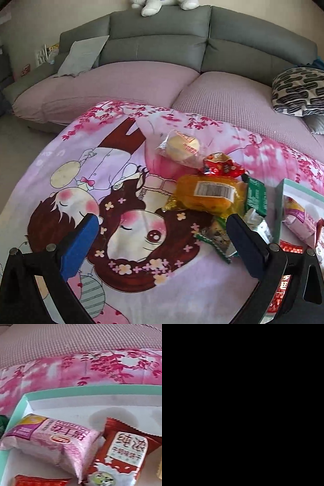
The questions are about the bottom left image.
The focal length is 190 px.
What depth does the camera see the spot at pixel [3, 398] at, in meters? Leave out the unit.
0.293
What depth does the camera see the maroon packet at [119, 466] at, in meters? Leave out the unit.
0.145
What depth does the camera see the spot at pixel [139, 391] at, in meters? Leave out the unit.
0.217
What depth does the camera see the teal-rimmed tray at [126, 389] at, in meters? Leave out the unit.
0.218
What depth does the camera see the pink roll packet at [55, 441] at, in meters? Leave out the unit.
0.155
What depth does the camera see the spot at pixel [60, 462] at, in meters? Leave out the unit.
0.155
